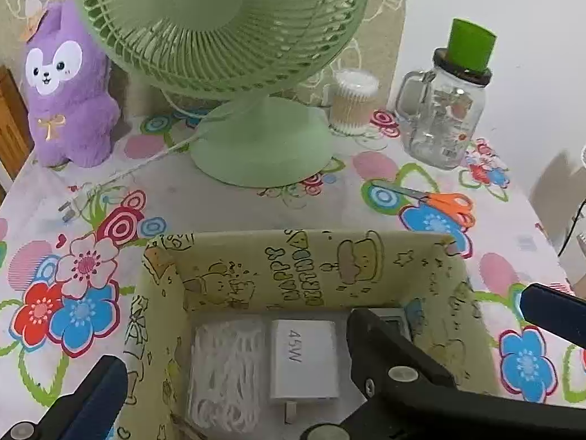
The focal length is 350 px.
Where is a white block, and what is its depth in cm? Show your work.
Pixel: (305, 356)
Opposite edges: (271, 360), (338, 360)
Span in pixels = 338 - 271 = 67 px
Actual span ≈ 4.5 cm
Distance from the camera = focal length × actual span / span in pixels = 350 × 4.5 / 67 = 23.5 cm
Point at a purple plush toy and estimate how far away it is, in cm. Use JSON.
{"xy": [74, 114], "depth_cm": 33.9}
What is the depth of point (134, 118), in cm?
45.3
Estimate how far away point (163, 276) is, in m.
0.203
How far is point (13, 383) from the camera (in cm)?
23.8
